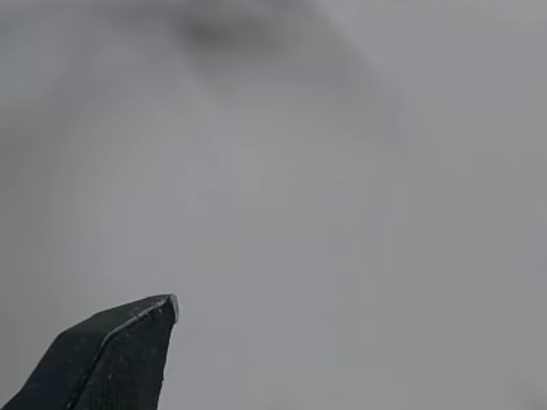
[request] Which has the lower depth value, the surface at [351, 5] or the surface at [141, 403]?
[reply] the surface at [141, 403]
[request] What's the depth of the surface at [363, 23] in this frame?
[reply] 13.0 inches
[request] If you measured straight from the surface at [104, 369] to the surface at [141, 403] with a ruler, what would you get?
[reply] 0.6 inches
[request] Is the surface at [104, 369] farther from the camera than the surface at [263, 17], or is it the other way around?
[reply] the surface at [263, 17]
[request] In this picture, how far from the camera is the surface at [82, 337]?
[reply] 3.1 inches
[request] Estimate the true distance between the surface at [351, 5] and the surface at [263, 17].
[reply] 2.0 inches
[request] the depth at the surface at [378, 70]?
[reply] 12.0 inches
